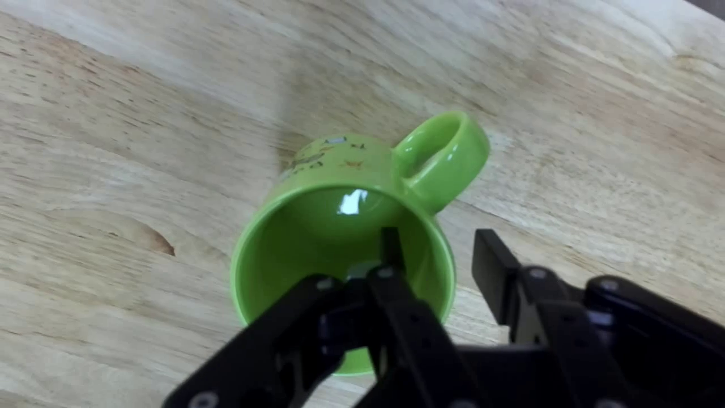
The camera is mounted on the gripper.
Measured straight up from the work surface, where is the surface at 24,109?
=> about 0.0 centimetres
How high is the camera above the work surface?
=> about 23.1 centimetres
